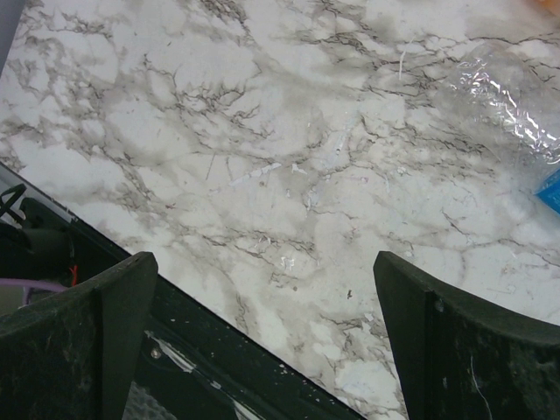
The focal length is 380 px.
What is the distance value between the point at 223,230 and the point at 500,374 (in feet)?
1.15

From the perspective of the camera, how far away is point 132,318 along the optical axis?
124 millimetres

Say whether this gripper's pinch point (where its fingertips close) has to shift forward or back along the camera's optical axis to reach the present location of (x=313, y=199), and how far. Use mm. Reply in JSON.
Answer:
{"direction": "forward", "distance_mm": 219}

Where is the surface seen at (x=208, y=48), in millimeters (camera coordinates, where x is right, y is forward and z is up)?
(-79, 420, 179)

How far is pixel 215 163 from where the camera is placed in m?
0.41

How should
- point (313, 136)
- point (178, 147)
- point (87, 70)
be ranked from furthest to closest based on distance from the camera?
point (87, 70), point (178, 147), point (313, 136)

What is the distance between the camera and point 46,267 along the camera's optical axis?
0.43 metres

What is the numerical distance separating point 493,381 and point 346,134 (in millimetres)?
308

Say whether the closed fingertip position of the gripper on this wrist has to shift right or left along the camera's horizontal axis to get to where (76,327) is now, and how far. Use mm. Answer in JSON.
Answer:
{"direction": "left", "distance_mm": 42}

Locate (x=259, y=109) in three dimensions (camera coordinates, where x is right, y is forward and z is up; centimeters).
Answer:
(-2.1, 39.3, 10.4)

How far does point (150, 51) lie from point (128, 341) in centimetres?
41.7

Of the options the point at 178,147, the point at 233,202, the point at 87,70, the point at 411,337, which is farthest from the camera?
the point at 87,70

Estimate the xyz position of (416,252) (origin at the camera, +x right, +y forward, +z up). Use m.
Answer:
(0.120, 0.331, -0.037)

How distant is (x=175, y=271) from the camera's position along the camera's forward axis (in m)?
0.42

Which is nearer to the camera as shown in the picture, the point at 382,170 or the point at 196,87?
the point at 382,170

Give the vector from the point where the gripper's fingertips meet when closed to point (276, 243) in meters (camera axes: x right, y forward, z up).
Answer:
(0.003, 0.232, -0.014)

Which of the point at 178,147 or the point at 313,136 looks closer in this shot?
the point at 313,136

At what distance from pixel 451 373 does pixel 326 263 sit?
0.28m

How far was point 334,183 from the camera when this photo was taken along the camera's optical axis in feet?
1.18

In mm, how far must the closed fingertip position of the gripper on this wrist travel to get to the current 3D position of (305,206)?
225

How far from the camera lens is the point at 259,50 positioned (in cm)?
39.6

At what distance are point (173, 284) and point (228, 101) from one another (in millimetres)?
213

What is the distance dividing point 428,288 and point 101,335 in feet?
0.29

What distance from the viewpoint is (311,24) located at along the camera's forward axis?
375mm

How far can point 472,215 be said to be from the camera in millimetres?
316

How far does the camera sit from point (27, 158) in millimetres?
526

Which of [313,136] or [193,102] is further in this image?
[193,102]
